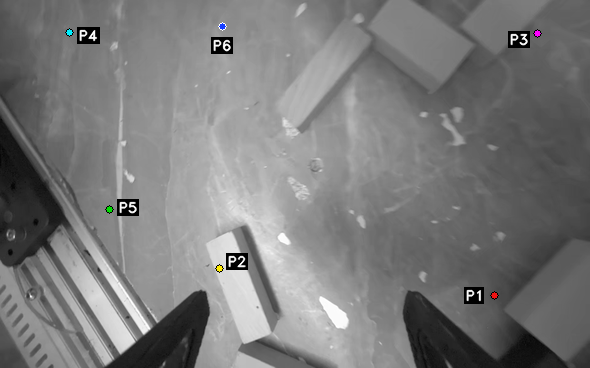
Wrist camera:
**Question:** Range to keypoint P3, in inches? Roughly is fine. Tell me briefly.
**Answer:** 5 inches from the camera.

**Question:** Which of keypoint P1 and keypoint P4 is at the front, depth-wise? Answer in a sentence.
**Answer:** Keypoint P1 is nearer.

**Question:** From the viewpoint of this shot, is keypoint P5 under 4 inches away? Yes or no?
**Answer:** No

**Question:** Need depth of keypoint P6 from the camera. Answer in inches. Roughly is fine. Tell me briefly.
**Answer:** 7 inches from the camera.

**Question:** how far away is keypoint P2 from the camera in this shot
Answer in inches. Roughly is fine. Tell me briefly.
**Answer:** Somewhere near 6 inches.

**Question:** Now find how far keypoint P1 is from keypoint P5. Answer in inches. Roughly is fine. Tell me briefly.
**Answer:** 12 inches

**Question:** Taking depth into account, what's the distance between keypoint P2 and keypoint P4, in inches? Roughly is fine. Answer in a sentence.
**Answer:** That's roughly 10 inches.

